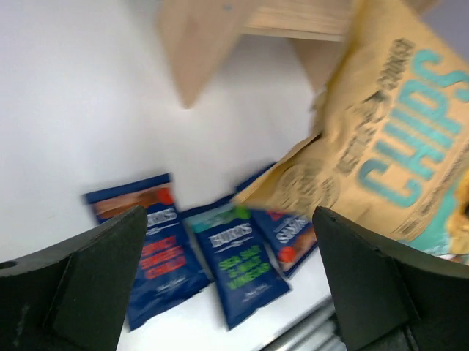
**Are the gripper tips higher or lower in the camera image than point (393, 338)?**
In the camera image, the gripper tips appear higher than point (393, 338).

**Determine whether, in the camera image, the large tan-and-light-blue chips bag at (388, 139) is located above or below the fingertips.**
In the camera image, the large tan-and-light-blue chips bag at (388, 139) is above the fingertips.

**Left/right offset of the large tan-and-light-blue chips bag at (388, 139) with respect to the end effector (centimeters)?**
Just about 11.0 centimeters right.

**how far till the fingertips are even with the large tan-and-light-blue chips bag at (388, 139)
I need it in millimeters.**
Close to 71 millimeters.

